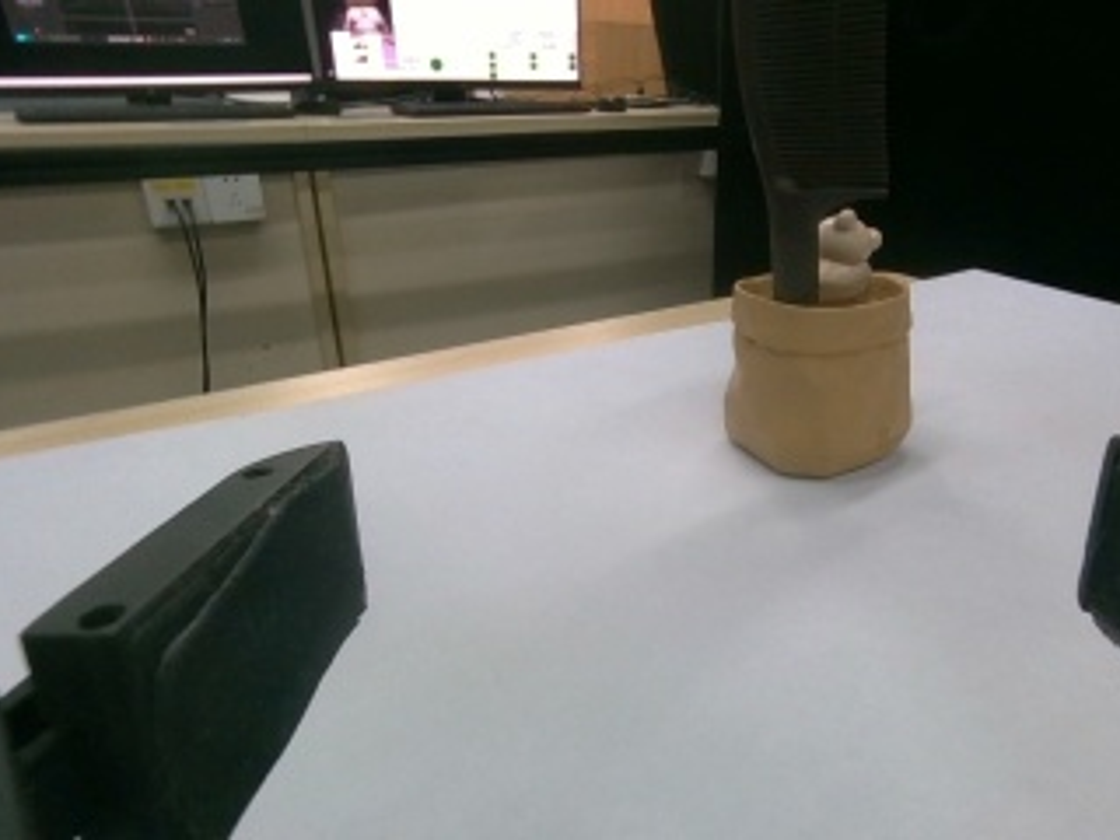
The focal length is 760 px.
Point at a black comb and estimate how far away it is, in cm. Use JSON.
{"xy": [810, 43], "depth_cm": 25.2}
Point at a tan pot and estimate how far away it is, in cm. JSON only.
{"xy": [820, 376], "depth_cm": 30.9}
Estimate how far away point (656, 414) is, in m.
0.392
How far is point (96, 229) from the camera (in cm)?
116.9
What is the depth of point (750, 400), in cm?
33.2
